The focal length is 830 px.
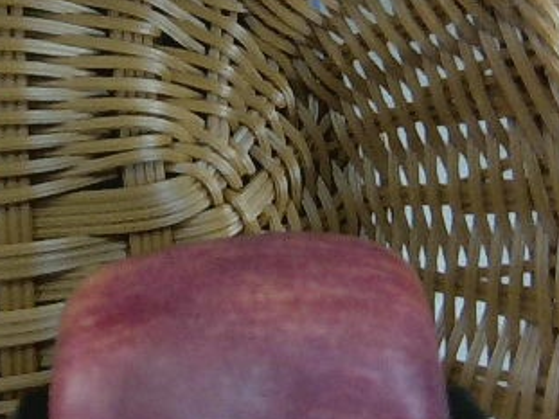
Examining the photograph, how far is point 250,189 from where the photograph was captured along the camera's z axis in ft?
0.717

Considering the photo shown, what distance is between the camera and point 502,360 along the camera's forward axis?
0.701 feet

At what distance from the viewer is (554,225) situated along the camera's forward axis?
201 mm

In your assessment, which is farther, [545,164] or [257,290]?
[545,164]

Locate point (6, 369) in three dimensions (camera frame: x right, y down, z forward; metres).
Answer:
(-0.066, 0.039, 0.200)

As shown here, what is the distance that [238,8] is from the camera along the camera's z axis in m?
0.212

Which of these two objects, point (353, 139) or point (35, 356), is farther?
point (353, 139)

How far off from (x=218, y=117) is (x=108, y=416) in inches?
3.94

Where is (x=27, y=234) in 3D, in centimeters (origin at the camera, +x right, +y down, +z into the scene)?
(-6.0, 0.6, 19.6)

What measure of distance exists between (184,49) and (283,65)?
2.8 cm

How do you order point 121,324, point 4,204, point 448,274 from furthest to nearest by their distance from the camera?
1. point 448,274
2. point 4,204
3. point 121,324

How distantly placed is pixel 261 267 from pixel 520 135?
8.4 cm

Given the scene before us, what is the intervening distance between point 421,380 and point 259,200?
89 millimetres

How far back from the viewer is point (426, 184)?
22.0 centimetres

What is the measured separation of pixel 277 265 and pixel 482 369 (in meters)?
0.093

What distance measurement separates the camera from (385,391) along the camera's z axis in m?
0.137

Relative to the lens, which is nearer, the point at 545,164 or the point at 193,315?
the point at 193,315

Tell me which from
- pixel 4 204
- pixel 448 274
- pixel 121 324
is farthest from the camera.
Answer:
pixel 448 274

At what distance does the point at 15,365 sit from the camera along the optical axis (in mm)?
201

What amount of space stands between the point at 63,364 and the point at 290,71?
11.3 centimetres

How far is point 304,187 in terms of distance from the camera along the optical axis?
22.9 cm

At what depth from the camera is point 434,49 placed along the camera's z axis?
19.9 cm

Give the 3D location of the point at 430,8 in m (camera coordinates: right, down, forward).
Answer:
(0.035, -0.046, 0.192)
